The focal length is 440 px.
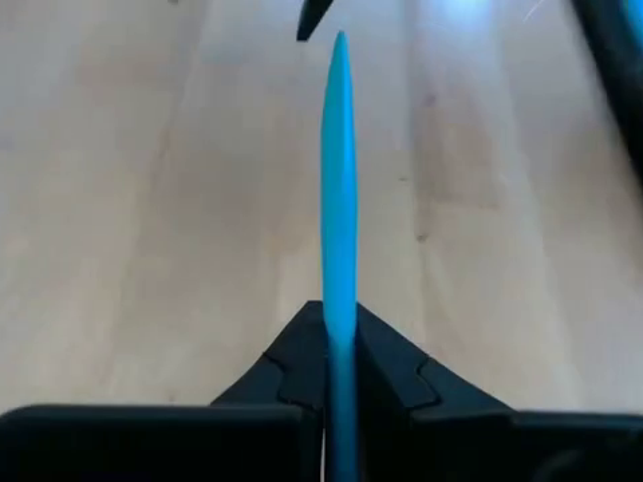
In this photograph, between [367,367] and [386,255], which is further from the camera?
[386,255]

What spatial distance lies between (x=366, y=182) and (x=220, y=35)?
9.7 centimetres

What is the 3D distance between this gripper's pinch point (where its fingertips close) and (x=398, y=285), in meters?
0.04

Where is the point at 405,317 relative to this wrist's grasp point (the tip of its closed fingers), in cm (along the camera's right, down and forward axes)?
(2.4, 0.4, 3.0)

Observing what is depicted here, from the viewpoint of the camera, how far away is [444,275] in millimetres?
150

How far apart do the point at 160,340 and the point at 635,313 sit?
0.518 feet

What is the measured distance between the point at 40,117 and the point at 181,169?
5.9 centimetres

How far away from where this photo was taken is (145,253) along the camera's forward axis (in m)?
0.14

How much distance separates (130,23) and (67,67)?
0.04m

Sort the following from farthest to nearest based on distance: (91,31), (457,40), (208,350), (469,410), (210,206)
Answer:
(457,40) → (91,31) → (210,206) → (208,350) → (469,410)

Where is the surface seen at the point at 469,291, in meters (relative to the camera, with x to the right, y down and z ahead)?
(0.049, 0.017, 0.149)

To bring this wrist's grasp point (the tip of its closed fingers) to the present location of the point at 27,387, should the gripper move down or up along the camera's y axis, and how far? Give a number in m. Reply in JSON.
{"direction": "down", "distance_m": 0.020}

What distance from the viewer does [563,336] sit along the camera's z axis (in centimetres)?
14.6

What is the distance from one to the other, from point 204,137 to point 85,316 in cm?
7.7

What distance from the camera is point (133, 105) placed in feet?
0.54

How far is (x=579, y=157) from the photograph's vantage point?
7.43 inches

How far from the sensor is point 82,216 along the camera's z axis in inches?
5.44

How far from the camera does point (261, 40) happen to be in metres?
0.19

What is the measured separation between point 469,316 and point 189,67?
14.6 centimetres

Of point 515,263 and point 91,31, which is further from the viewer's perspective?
point 91,31

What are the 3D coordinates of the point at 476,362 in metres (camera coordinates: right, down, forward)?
(0.047, 0.037, 0.137)

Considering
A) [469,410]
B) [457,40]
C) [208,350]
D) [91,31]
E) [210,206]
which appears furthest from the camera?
[457,40]

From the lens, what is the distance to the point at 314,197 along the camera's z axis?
0.514 ft

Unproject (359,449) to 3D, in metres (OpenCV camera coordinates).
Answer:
(0.007, 0.039, 0.080)

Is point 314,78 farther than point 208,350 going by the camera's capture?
Yes

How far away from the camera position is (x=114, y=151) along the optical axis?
15.3 centimetres

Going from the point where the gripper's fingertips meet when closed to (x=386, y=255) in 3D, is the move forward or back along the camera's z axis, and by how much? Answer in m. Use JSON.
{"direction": "forward", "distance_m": 0.040}
